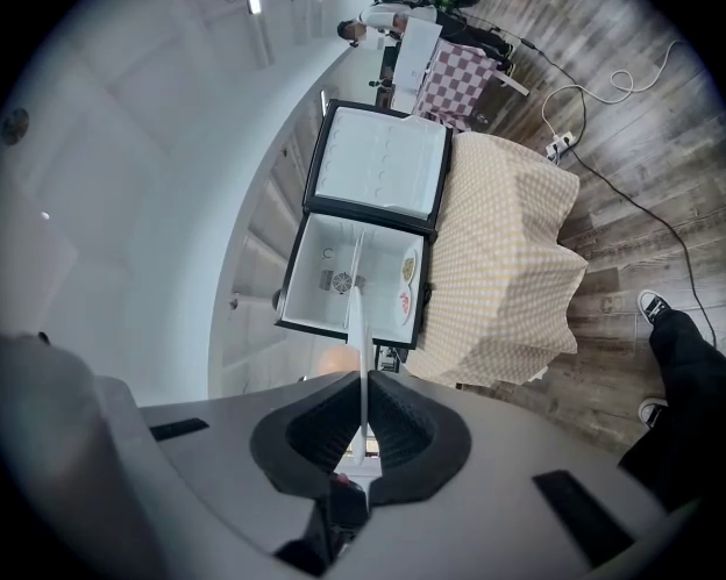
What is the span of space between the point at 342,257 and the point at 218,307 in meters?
1.327

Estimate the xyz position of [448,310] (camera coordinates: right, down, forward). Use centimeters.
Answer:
(24.2, 5.9, 46.7)

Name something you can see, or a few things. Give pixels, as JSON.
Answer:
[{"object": "plate", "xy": [361, 344]}]

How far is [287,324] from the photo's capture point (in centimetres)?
52.1

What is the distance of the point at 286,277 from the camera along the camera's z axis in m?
0.541

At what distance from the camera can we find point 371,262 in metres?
0.789

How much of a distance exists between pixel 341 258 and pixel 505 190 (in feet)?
2.098

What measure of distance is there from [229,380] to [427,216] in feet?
13.356

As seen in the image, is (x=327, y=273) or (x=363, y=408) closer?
(x=363, y=408)

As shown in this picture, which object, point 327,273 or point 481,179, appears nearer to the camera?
point 481,179

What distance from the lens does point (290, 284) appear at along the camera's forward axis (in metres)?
0.538

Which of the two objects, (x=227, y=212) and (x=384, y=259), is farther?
(x=227, y=212)

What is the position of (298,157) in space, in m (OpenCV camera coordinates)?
(-1.608, -3.282, 3.620)

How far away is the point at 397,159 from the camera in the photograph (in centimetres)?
49.9

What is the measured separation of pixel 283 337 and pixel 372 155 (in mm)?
5022

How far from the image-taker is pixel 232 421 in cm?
4.3

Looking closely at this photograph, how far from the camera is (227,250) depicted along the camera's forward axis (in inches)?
51.83

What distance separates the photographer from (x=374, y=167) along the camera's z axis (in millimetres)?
507
